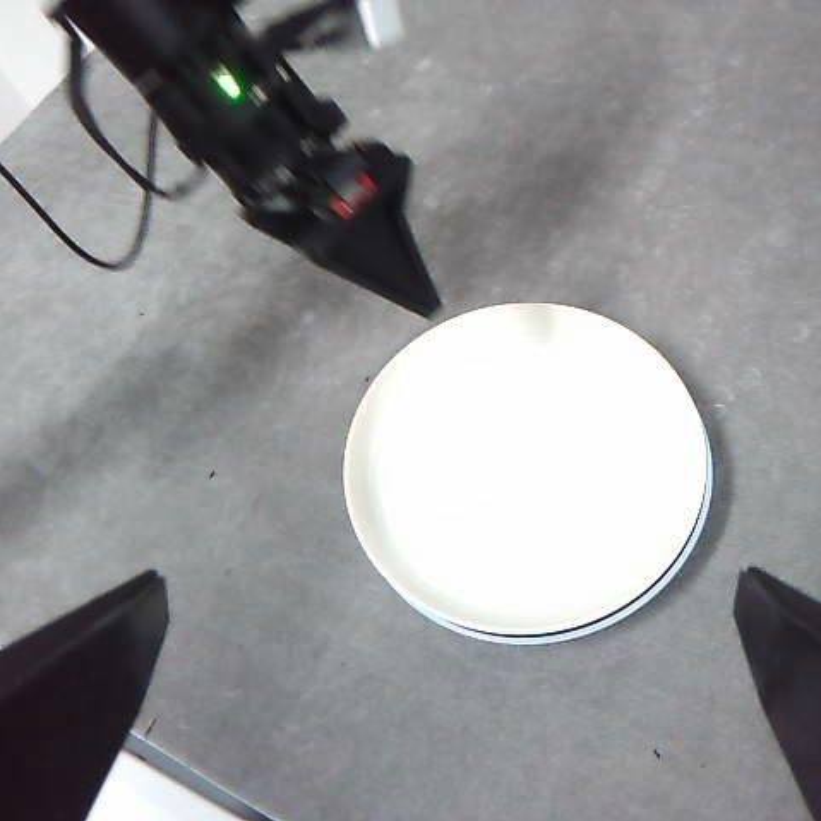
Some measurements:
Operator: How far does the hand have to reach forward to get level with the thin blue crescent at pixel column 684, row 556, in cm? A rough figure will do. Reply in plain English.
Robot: Along the tool axis, the thin blue crescent at pixel column 684, row 556 sits beyond the tool tip by 24 centimeters.
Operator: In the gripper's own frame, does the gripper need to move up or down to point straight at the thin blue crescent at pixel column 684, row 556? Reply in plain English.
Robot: In the gripper's own frame, pointing straight at the thin blue crescent at pixel column 684, row 556 requires the gripper to move down.
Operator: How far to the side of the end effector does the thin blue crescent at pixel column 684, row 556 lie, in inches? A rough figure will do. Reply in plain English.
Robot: The lateral shift required before the jaws line up with the thin blue crescent at pixel column 684, row 556 is 5 inches right.
